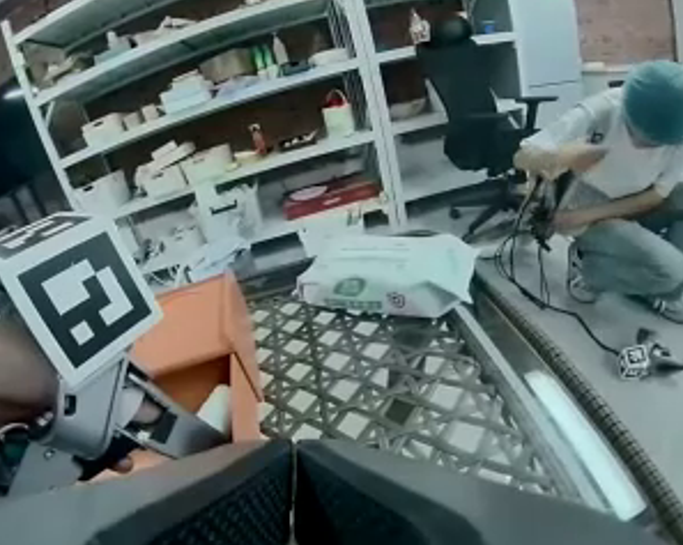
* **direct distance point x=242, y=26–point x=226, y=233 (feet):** 4.3
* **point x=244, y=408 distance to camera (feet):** 0.9
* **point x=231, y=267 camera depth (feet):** 5.8
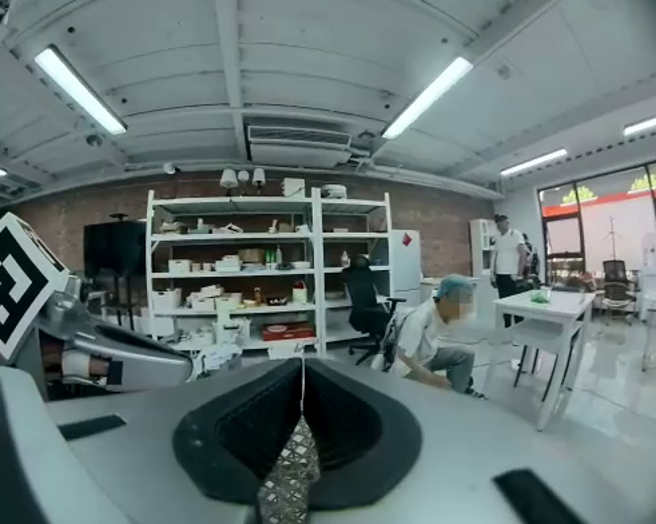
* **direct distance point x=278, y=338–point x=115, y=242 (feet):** 8.3
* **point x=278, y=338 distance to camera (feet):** 7.4
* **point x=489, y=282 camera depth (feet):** 10.8
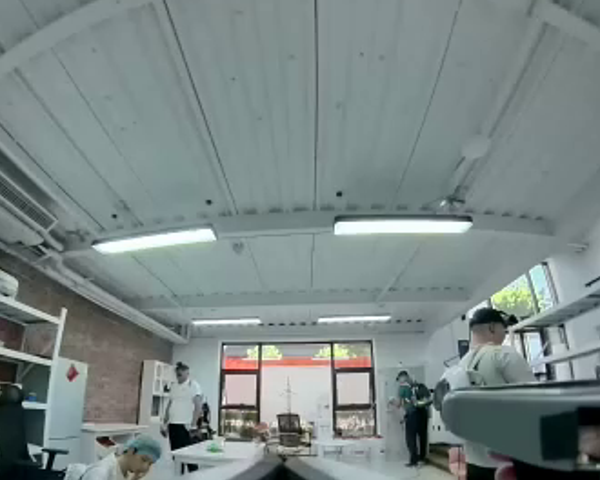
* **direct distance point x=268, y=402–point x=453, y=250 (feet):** 13.9
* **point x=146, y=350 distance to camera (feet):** 14.8
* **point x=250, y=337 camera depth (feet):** 17.3
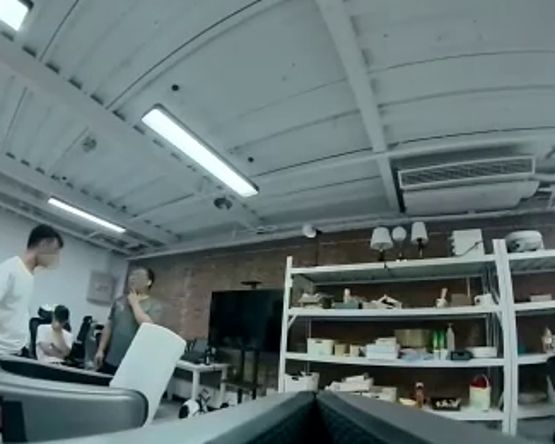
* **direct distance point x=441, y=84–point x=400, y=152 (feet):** 2.1
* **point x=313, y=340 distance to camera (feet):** 7.6
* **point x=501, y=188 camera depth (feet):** 6.4
